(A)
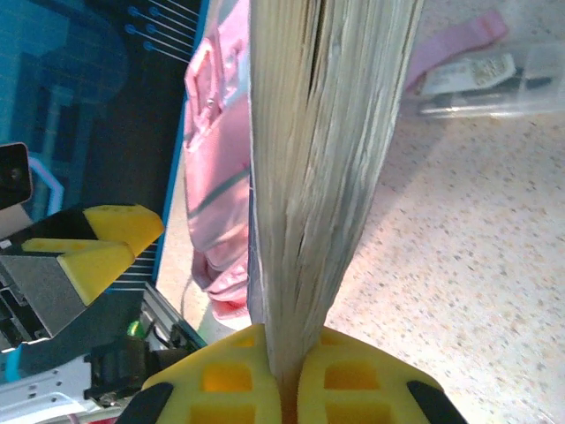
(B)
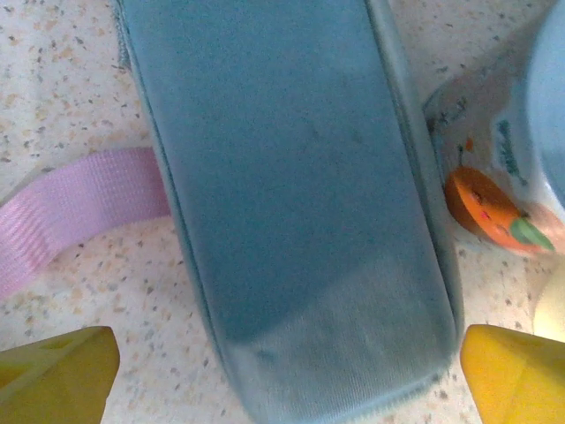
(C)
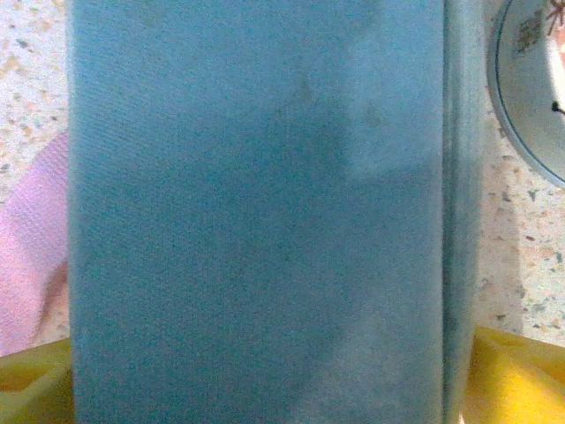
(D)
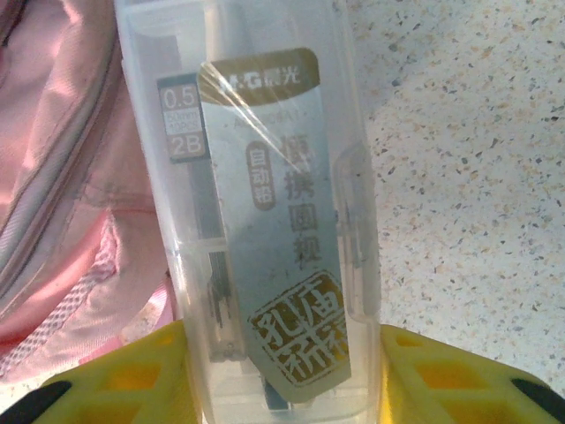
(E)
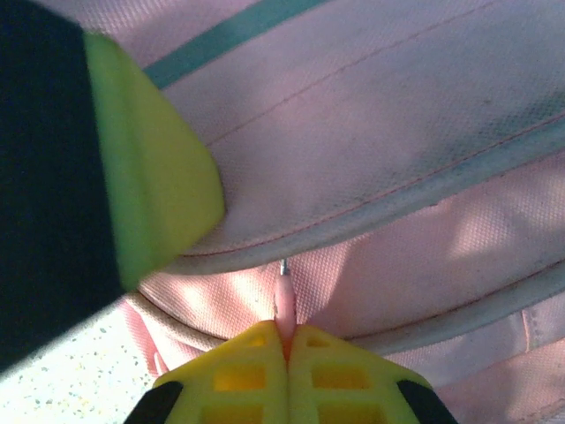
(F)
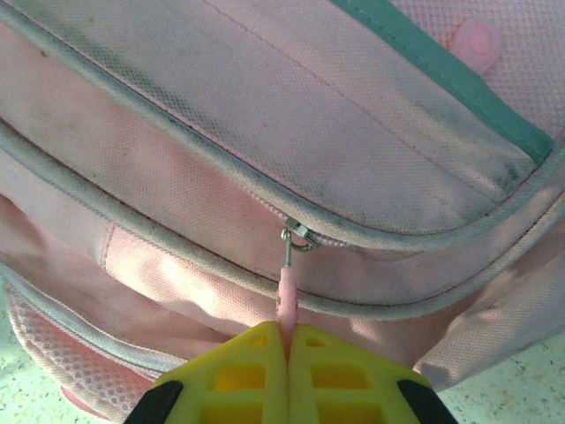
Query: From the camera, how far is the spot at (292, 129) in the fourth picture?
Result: 6.3 cm.
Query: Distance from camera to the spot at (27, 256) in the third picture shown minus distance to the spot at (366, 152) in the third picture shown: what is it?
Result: 3.0 cm.
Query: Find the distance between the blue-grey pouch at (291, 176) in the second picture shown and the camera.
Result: 10.0 cm.
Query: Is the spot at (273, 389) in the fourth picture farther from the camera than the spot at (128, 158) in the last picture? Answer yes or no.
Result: No.
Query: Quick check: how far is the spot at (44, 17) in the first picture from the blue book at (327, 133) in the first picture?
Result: 80.4 cm.
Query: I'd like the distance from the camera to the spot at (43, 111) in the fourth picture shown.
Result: 11.3 cm.
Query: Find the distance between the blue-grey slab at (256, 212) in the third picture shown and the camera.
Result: 6.7 cm.
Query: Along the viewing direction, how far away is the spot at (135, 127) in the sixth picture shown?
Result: 11.5 cm.
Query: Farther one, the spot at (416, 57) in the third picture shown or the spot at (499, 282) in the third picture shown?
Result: The spot at (499, 282) in the third picture shown.
